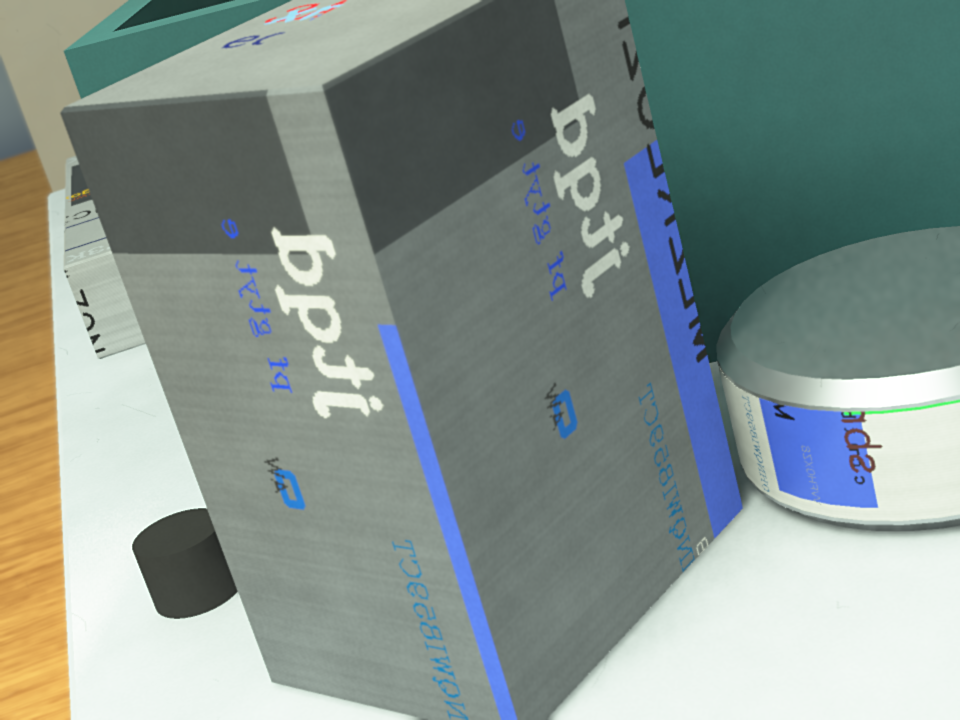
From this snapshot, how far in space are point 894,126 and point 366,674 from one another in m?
0.191

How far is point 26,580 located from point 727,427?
6.559 feet

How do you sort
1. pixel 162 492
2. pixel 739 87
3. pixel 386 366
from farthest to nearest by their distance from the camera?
1. pixel 162 492
2. pixel 739 87
3. pixel 386 366

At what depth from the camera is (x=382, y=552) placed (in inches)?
12.14

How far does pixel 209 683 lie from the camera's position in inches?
14.18

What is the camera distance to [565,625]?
318mm

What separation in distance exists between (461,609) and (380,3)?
0.374 feet

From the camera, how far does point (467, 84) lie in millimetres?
289

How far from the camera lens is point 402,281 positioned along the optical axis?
0.278 metres

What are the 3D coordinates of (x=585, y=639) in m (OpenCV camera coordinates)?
(0.020, 0.054, 0.323)

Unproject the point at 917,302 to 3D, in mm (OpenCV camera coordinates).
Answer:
(93, -12, 357)

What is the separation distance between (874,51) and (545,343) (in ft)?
0.478

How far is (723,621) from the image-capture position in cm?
33.0

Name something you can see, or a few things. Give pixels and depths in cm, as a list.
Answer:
- cap (184,564): 38.4 cm

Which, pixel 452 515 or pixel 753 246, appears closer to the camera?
pixel 452 515

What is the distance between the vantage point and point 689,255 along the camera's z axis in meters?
0.430

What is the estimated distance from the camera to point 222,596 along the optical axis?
390 millimetres

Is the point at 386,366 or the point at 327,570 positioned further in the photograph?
the point at 327,570
